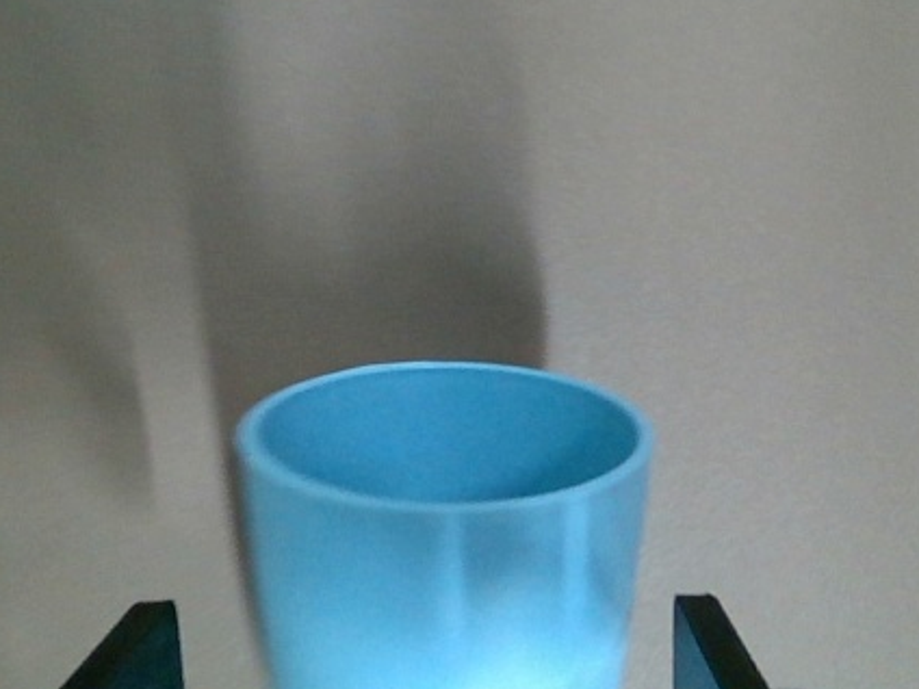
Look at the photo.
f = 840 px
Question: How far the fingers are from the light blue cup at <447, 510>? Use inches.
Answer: ~1.7 in

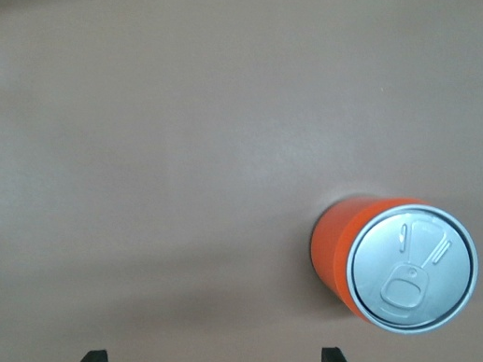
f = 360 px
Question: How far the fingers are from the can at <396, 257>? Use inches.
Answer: ~14.1 in

